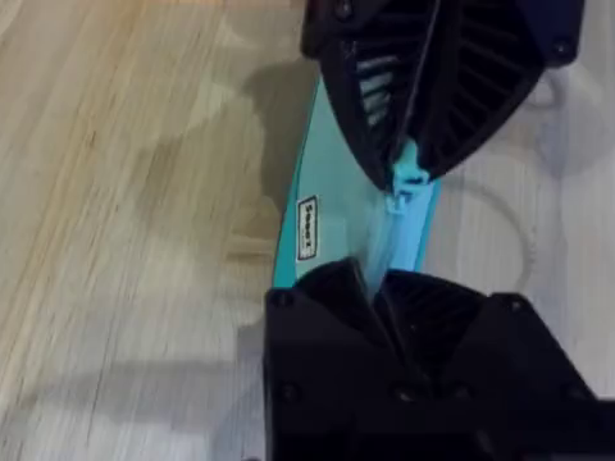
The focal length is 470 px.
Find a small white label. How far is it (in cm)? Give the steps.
Position in the image: (309, 231)
Endpoints: (307, 197), (307, 259)
Size in the image = 259 - 197 = 62 px
Real size ~ 2.9 cm
Depth = focal length * real size / size in the image = 470 * 2.9 / 62 = 22.0 cm
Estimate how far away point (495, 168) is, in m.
0.31
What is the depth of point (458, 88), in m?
0.16
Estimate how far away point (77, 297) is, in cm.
26.6
